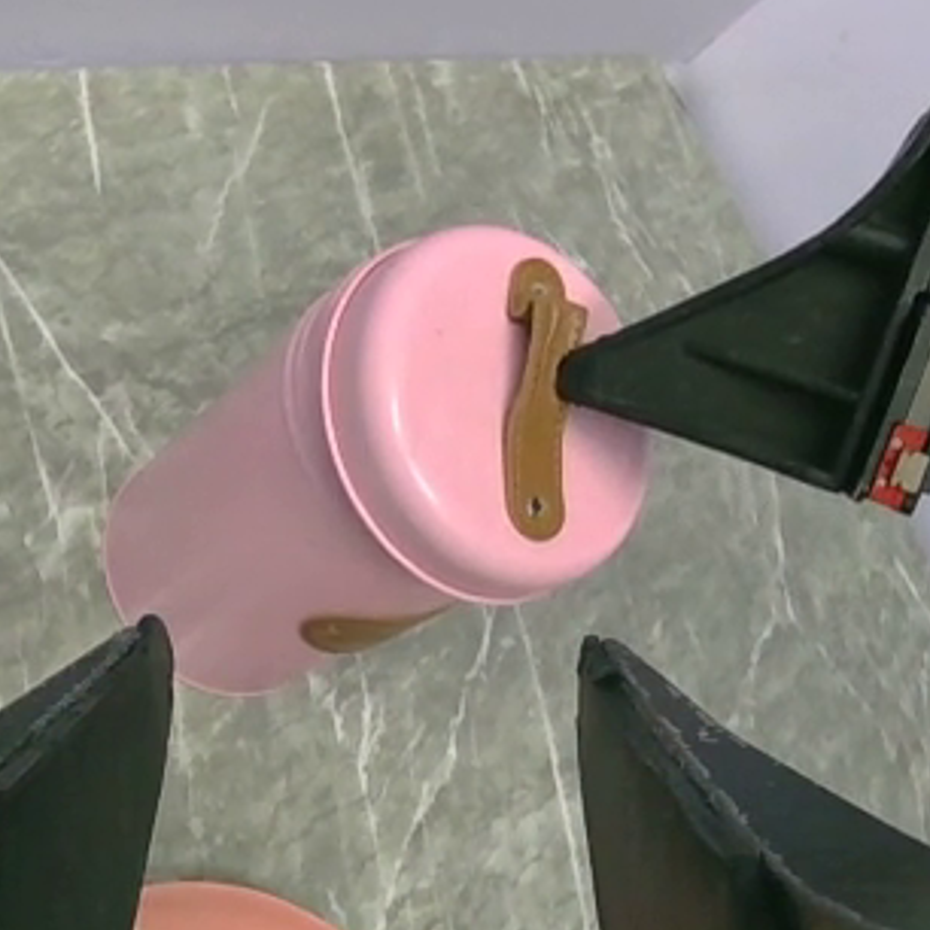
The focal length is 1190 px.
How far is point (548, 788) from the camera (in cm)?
53.8
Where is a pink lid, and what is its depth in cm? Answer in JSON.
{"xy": [427, 344], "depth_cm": 31.4}
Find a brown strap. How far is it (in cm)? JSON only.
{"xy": [533, 427], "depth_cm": 32.2}
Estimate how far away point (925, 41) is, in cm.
78.3
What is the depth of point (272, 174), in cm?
57.9
